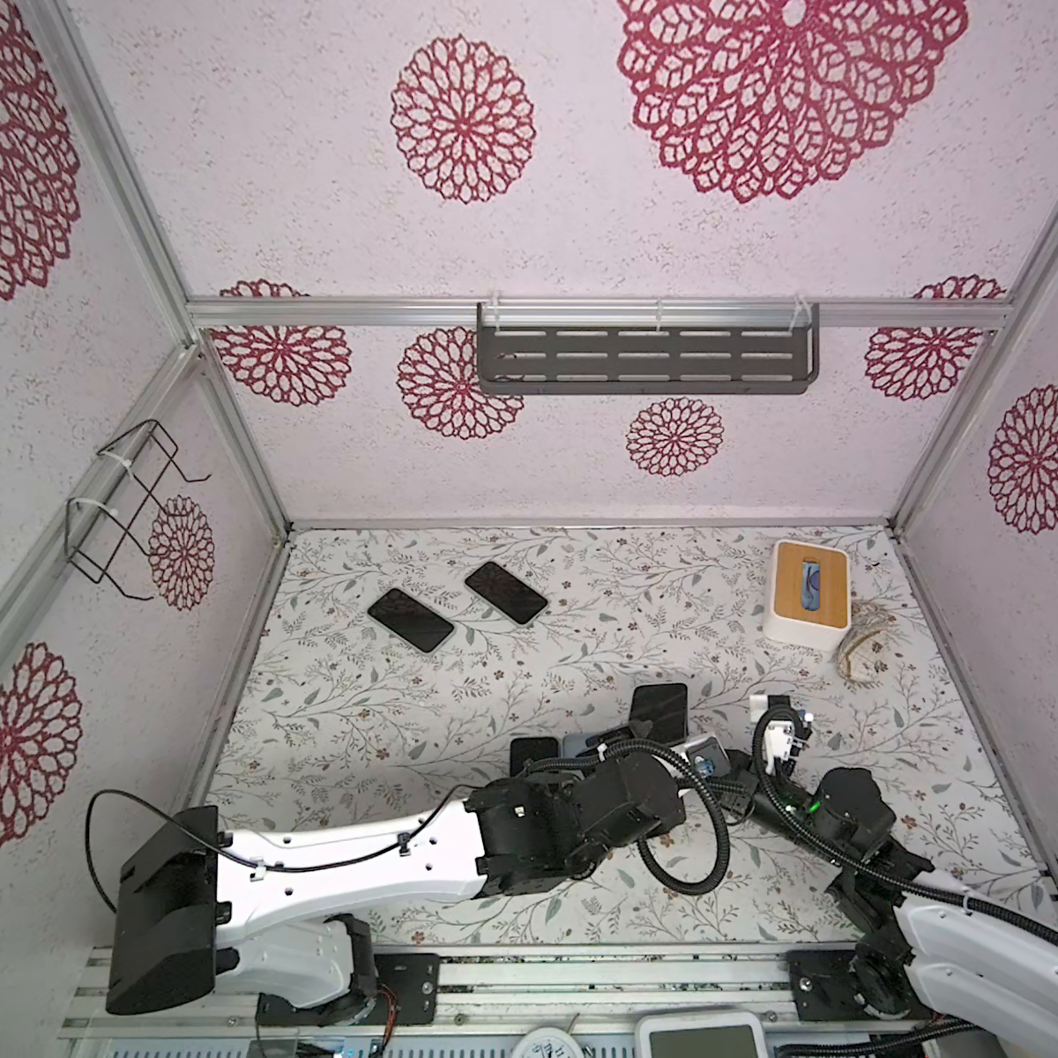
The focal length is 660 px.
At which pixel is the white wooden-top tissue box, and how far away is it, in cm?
(808, 588), 110.7 cm
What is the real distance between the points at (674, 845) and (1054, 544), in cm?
67.1
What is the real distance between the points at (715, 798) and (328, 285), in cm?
84.9
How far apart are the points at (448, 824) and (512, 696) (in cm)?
50.6
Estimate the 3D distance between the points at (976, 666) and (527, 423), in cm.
85.1
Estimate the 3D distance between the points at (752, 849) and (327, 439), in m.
0.923
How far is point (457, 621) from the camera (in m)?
1.093
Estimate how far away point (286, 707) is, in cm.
99.2
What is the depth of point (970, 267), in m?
0.918
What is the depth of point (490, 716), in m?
0.985
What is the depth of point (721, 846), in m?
0.497
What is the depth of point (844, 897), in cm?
64.1
